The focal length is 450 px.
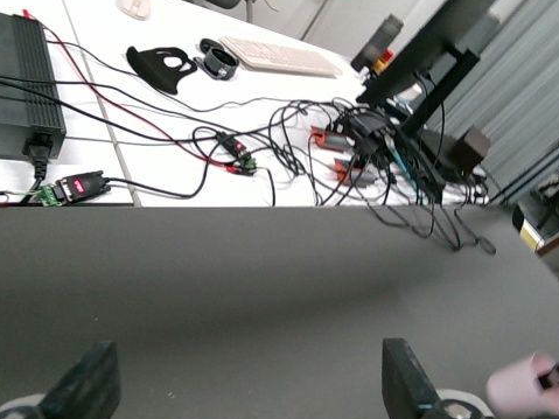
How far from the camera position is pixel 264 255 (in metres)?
0.68

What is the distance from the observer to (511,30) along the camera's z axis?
236.2 cm

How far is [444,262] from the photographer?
3.177ft

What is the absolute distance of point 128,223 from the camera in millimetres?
581

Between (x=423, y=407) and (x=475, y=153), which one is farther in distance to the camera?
(x=475, y=153)

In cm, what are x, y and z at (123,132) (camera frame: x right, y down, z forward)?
(-24.2, -11.9, 69.6)

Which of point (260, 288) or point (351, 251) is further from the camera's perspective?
point (351, 251)

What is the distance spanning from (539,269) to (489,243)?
0.680 feet

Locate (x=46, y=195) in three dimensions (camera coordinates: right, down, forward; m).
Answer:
(-0.278, -0.017, 0.536)

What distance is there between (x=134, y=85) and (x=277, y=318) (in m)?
0.48

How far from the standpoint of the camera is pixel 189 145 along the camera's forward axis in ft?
2.51

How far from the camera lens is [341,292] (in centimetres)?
71.8

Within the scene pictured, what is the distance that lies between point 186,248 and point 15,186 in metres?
0.22

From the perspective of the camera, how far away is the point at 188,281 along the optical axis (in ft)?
1.87

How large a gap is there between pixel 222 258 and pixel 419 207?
0.61 meters

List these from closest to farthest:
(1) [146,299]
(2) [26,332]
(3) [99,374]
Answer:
(3) [99,374]
(2) [26,332]
(1) [146,299]

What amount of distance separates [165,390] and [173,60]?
672mm

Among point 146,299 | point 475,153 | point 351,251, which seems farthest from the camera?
point 475,153

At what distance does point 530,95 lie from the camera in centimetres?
229.2

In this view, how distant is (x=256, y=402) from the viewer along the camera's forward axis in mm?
512

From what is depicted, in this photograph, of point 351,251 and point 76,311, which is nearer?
point 76,311

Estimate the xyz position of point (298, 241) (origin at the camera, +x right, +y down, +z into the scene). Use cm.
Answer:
(3.1, 5.1, 74.8)

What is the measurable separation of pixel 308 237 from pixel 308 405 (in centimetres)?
29.0
